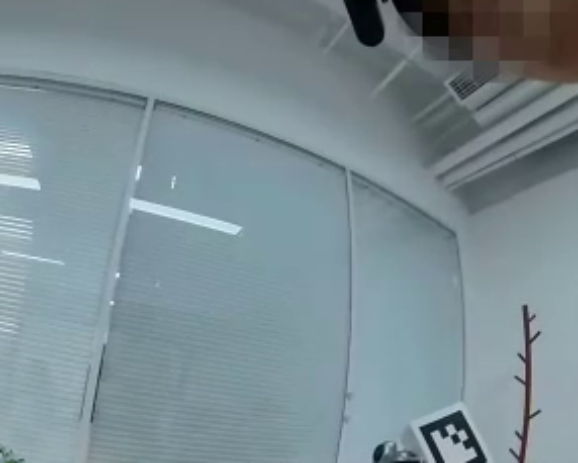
Taking point 108,142 as the closer one, how much farther is point 263,85?

About 0.652 m further away.

Answer this for the image: point 3,275 closer to the camera than point 334,235? Return a boolean.

True

Report the depth value at point 124,219.

Point 124,219 sits about 1.052 m away.

Do you think point 271,413 or point 382,300 is closer to the camera?

Point 271,413, by the look of it.

If I drew a straight line from point 124,219 to point 3,275, how long would it be?

They're about 0.502 m apart.

